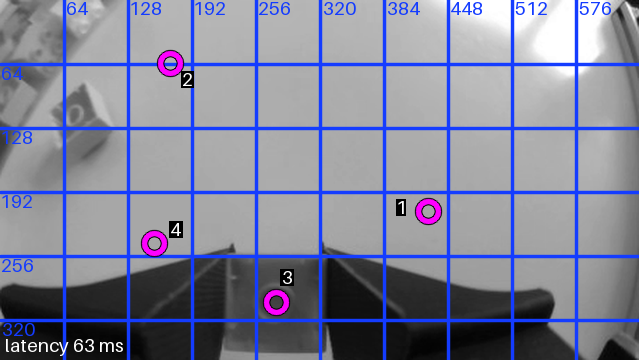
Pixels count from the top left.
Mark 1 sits 0.154m from the camera.
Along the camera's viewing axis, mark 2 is 0.166m out.
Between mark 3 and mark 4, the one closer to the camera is mark 3.
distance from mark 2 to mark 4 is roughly 0.107m
